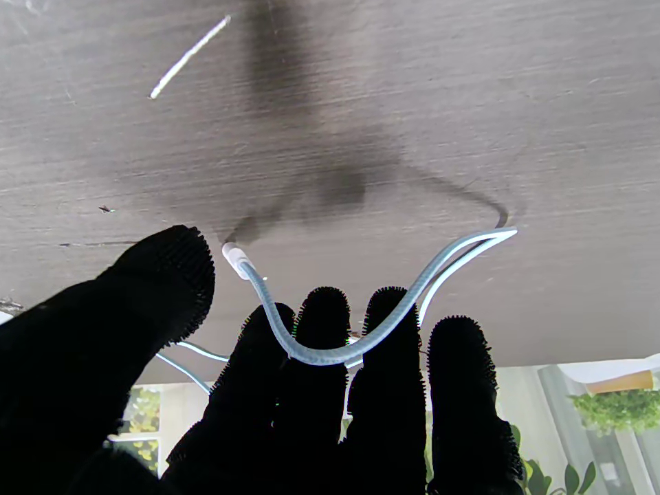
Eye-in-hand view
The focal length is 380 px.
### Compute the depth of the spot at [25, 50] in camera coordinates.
86 millimeters

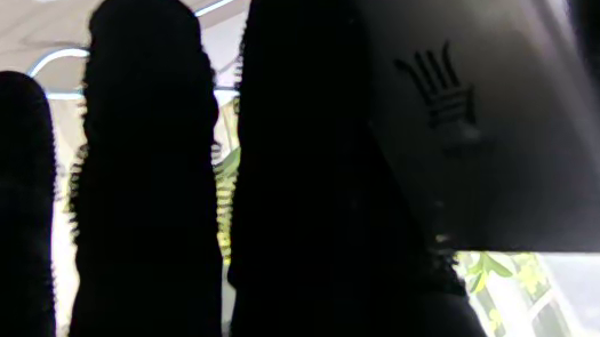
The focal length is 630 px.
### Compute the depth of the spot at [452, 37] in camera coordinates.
84 millimeters

